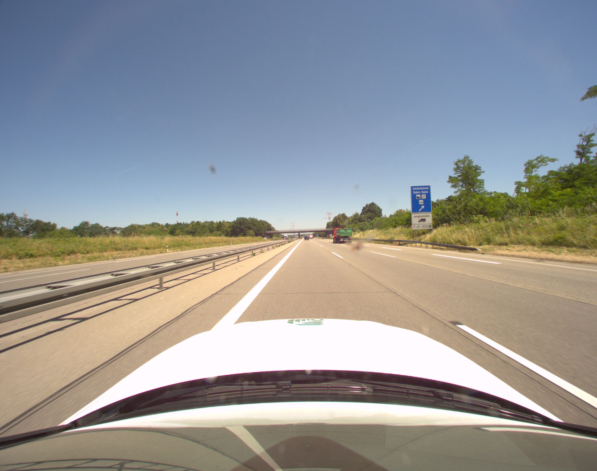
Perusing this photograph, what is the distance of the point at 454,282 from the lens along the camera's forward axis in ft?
22.9

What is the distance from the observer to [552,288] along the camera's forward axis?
20.0ft

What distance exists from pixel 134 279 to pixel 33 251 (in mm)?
26095

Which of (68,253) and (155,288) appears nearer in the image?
(155,288)

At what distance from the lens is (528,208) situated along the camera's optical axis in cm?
2523

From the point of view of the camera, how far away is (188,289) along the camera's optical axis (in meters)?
6.60

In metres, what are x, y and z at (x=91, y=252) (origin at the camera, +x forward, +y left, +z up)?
(25.98, 24.59, -2.12)

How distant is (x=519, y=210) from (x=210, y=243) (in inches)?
2443

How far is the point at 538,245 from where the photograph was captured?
15.3 m

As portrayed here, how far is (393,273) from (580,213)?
2142 centimetres

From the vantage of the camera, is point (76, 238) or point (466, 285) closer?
point (466, 285)

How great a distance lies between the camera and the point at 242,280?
25.9 feet

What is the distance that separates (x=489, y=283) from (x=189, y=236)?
58978 mm

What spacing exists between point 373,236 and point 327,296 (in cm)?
5185

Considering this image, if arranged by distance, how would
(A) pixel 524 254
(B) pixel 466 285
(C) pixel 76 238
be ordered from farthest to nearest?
(C) pixel 76 238 > (A) pixel 524 254 > (B) pixel 466 285

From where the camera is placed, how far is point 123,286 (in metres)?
4.98

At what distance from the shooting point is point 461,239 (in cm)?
2373

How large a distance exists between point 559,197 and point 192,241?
59979mm

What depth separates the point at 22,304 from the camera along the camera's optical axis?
10.7 feet

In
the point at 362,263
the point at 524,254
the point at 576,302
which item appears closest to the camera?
the point at 576,302

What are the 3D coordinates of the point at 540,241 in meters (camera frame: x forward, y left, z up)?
(15.47, -16.47, -0.50)

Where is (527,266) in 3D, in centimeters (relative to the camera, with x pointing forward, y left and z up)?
(1047, -1052, -148)

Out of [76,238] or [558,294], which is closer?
[558,294]
